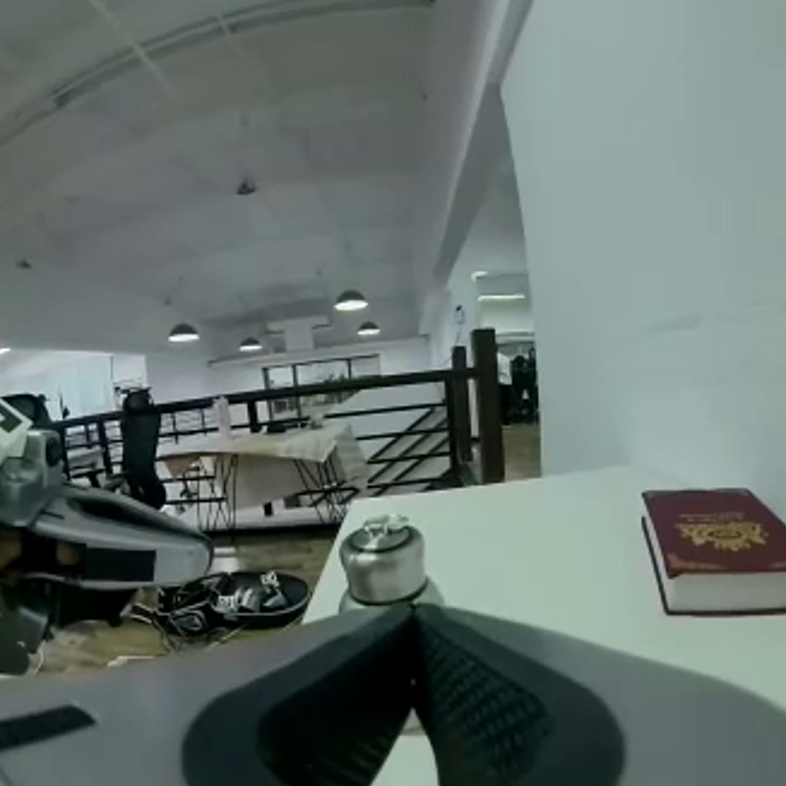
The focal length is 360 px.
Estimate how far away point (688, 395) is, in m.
0.544
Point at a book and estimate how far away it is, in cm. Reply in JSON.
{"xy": [734, 551], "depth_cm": 27.5}
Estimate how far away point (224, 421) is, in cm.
214.4
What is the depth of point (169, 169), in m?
3.009
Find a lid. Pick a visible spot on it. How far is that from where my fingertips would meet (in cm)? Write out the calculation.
Where the fingertips would meet: pixel (394, 596), depth ≈ 10.7 cm
Lid: pixel (378, 546), depth ≈ 20.8 cm
Forward = object depth - fingertip depth = 20.8 - 10.7 = 10.1 cm
Right of the fingertips ≈ -1.5 cm
Down from the fingertips ≈ 1.9 cm
Straight-line distance = sqrt(forward^2 + right^2 + down^2) = sqrt(10.1^2 + (-1.5)^2 + 1.9^2) = 10.4 cm
